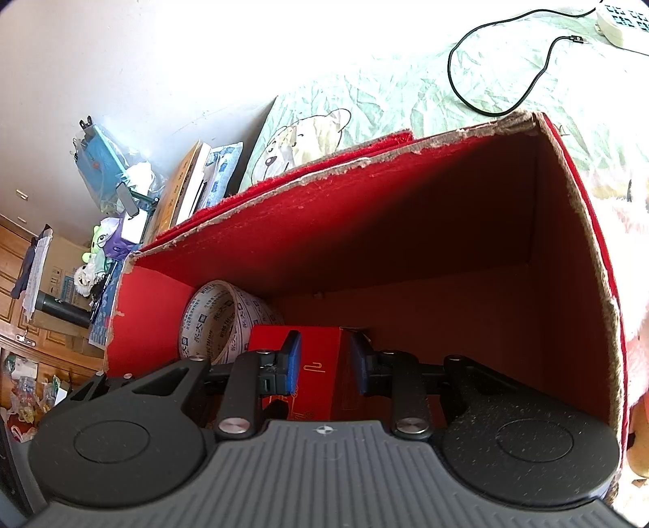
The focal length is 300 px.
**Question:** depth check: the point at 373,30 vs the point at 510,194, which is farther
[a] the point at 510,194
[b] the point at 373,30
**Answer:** b

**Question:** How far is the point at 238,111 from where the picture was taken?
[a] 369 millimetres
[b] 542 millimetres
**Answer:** b

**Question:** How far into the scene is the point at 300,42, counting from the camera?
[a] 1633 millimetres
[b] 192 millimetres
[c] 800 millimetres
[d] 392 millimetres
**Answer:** d

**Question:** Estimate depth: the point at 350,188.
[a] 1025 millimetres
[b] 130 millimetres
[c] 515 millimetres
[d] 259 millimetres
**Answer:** b

